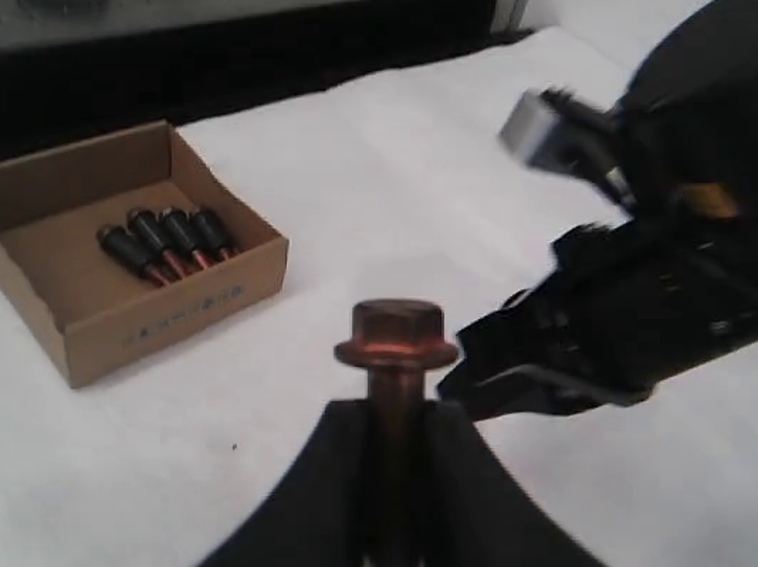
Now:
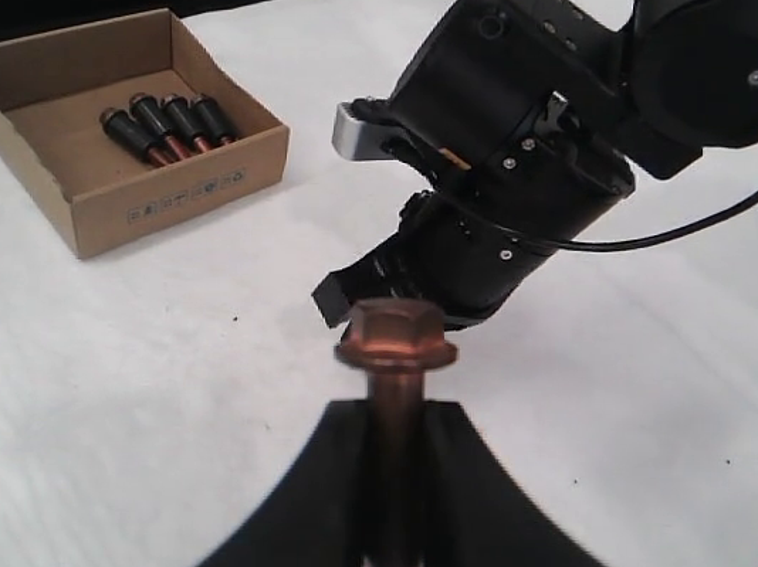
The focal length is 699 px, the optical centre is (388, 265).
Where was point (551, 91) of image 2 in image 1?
moved
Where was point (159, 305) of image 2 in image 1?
[155, 435]
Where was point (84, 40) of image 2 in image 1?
[81, 159]
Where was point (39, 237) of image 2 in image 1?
[30, 365]
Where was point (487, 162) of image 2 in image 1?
moved
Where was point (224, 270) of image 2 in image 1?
[224, 391]
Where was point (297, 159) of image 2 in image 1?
[296, 268]
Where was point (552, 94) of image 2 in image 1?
moved
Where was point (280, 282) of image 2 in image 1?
[282, 402]
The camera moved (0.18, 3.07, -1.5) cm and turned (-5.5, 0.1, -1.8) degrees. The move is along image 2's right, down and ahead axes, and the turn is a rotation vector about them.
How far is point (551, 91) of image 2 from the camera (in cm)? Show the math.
In image 1: it moved, so can't triangulate
Depth by eye ≈ 25.1 cm
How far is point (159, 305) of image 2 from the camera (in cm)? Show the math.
In image 1: (155, 435)
Lens distortion: small
With the camera's turn undone = (155, 435) rotated by (5.5, -0.1, 1.8) degrees = (154, 358)
Disparity in y = 358 − 305 = 53 px
Pixels from centre = 358 − 265 = 93 px
Depth = (focal length × move down − pixels from centre × move ahead) / disparity = (699 × 3.07 − 93 × (-1.5)) / 53 = (2145.93 − (-139.5)) / 53 = 2285.43 / 53 = 43.1 cm
